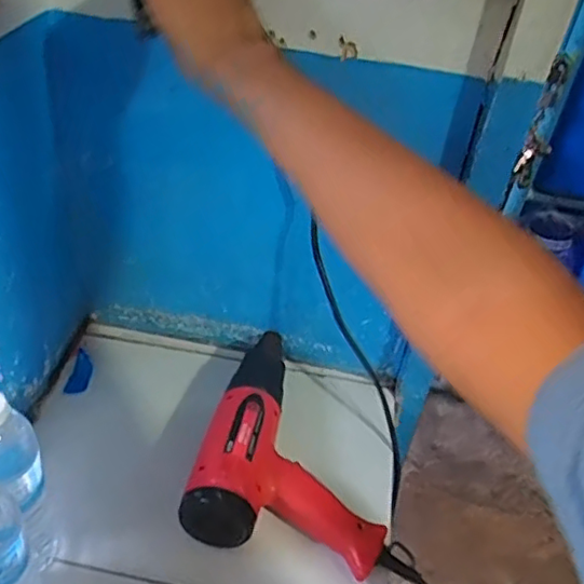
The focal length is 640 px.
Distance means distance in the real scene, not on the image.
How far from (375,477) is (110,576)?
0.288 m

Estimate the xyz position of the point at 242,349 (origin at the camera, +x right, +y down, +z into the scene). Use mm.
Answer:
(-64, 73, 823)

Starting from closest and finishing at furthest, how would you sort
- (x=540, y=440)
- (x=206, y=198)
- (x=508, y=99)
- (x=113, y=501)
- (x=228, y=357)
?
(x=540, y=440) < (x=508, y=99) < (x=113, y=501) < (x=206, y=198) < (x=228, y=357)

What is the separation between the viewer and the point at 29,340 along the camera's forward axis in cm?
68.8

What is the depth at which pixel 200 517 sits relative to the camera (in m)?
0.582

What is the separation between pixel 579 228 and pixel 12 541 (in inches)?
68.64

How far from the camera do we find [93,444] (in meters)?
0.701

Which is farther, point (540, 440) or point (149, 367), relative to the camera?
point (149, 367)

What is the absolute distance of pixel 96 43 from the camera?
1.974 ft

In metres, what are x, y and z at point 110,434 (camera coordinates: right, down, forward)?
(-0.203, 0.159, 0.711)

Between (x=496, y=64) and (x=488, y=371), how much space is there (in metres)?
0.377

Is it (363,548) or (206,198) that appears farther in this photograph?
(206,198)

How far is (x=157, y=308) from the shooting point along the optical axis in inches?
31.97

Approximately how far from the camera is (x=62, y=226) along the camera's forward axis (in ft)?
2.320

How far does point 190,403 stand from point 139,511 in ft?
0.454

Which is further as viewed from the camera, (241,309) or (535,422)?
(241,309)

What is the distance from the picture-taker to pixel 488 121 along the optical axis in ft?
1.889

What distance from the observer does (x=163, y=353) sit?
0.808 meters

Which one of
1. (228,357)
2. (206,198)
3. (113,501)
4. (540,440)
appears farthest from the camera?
(228,357)

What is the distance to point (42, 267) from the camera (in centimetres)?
68.7

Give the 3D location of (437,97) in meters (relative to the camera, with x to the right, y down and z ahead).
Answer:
(0.131, -0.175, 0.583)

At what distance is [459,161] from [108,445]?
472 millimetres

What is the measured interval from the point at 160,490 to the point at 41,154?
365mm
